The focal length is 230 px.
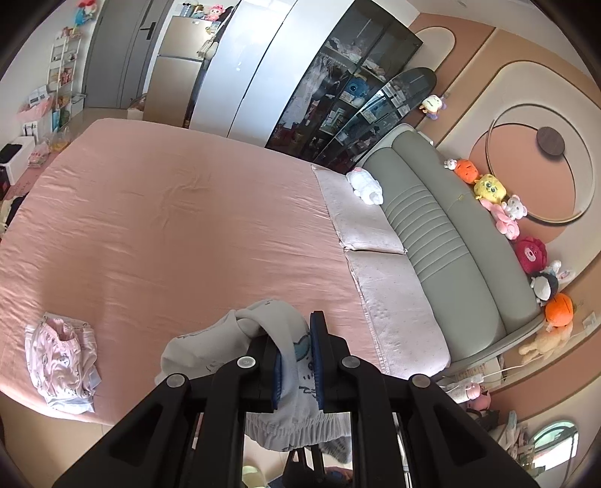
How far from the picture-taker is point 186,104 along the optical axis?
1.513m

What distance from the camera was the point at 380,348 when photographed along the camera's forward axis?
0.792m

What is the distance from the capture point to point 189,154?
0.963 m

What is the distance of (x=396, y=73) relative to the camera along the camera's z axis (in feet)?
4.963

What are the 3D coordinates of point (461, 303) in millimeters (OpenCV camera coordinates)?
(770, 220, 867)

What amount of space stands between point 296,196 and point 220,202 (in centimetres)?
42.0

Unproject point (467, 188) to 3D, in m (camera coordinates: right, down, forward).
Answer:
(0.927, -0.372, 0.969)

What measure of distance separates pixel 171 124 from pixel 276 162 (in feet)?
4.088

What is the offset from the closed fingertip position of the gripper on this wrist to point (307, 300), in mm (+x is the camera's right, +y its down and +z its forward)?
(36, 119, 668)

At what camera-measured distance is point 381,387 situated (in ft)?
0.209

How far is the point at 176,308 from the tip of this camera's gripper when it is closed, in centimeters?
55.4

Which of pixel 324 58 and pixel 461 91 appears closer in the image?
pixel 461 91

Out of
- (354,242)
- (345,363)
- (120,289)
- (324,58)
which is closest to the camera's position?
(345,363)

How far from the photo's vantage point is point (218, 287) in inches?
26.22

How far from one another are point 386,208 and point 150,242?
1.269m

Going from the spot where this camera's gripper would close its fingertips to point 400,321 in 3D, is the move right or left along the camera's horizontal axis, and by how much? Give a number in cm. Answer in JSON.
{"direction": "right", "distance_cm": 43.2}

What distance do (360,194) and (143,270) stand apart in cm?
123.1

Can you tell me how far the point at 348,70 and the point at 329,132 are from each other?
704 millimetres

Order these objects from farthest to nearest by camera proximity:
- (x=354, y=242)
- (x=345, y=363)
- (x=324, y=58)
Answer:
(x=324, y=58) > (x=354, y=242) > (x=345, y=363)

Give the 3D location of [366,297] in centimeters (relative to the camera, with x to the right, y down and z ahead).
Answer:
(28.8, 16.9, 92.5)

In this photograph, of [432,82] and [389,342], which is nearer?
[389,342]

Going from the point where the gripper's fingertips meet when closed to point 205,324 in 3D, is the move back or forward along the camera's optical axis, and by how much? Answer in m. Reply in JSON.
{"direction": "forward", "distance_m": 0.448}

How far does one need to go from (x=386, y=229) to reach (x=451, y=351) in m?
0.749

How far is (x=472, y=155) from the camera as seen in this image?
1.007 metres

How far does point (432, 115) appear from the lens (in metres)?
1.212

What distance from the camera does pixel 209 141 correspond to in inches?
43.48

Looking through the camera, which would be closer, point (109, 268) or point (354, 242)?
point (109, 268)
